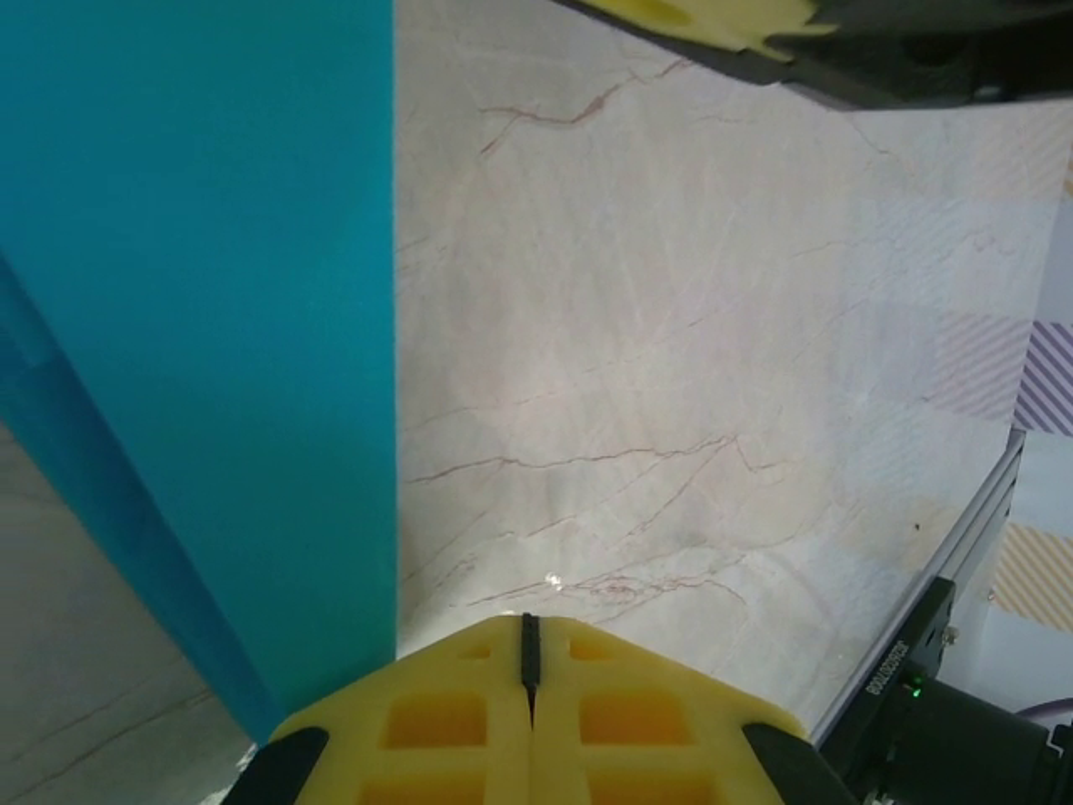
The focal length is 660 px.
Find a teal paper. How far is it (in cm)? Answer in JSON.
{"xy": [195, 146], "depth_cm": 5.8}
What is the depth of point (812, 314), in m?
0.18
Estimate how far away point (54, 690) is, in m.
0.07
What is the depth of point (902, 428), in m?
0.26
